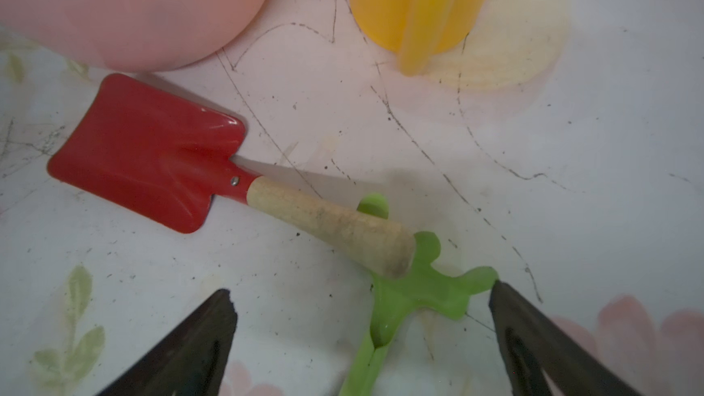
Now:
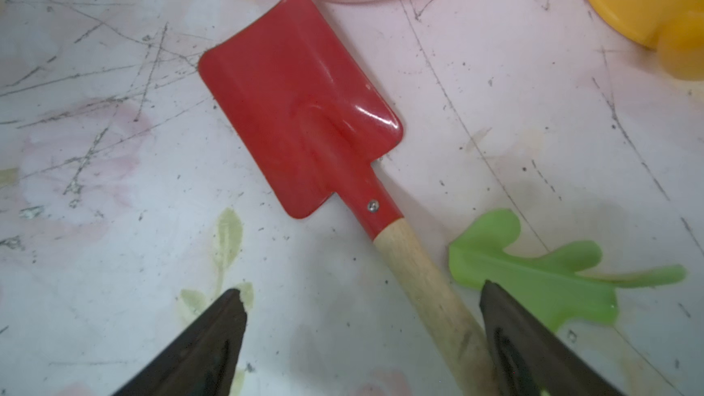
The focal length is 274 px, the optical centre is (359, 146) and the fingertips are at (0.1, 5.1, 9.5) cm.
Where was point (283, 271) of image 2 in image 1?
[131, 306]
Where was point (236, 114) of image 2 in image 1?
[87, 181]
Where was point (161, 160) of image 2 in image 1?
[11, 240]
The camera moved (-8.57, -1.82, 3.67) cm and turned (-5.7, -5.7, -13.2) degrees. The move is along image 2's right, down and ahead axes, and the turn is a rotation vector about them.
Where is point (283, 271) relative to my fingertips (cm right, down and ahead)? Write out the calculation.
Match in image 1: (131, 306)
Lens distortion: small
With the camera's turn undone = (131, 306) rotated by (5.7, 5.7, 13.2) degrees = (158, 215)
Parallax in x = 158 - 283 = -125 px
Pixels from centre = 158 - 359 = -201 px
Depth = (focal length · move right - pixels from centre · move ahead) / parallax = (274 · (-8.57) - (-201) · 3.67) / (-125) = (-2348.18 - (-737.67)) / (-125) = -1610.51 / (-125) = 12.9 cm
Right of the camera ≈ -3.6 cm
Down from the camera ≈ 5.5 cm
Offset = (right, down, depth) - fingertips = (-3.6, 5.5, 12.9) - (0.1, 5.1, 9.5) = (-3.7, 0.4, 3.4) cm
Between the fingers? no
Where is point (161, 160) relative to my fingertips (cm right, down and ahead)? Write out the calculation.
Match in image 1: (11, 240)
Lens distortion: small
With the camera's turn undone = (11, 240) rotated by (5.7, 5.7, 13.2) degrees = (71, 134)
Parallax in x = 71 - 161 = -90 px
Pixels from centre = 71 - 359 = -288 px
Depth = (focal length · move right - pixels from centre · move ahead) / parallax = (274 · (-8.57) - (-288) · 3.67) / (-90) = (-2348.18 - (-1056.96)) / (-90) = -1291.22 / (-90) = 14.3 cm
Right of the camera = (x - centre x) · depth / focal length = (161 - 359) · 14.3 / 274 = -10.3 cm
Down from the camera = (y - centre y) · depth / focal length = (160 - 146) · 14.3 / 274 = 0.7 cm
Offset = (right, down, depth) - fingertips = (-10.3, 0.7, 14.3) - (0.1, 5.1, 9.5) = (-10.4, -4.4, 4.8) cm
Between the fingers? no
